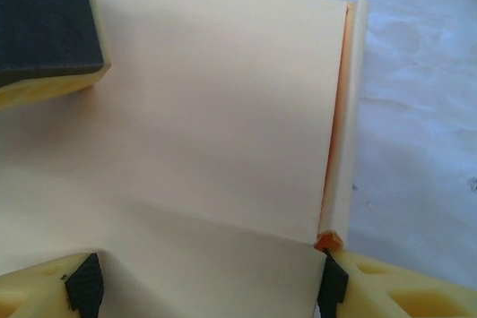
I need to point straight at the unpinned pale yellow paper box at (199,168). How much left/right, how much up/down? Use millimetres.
3 left, 20 up
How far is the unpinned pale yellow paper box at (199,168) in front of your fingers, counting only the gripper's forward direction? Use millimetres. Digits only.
19
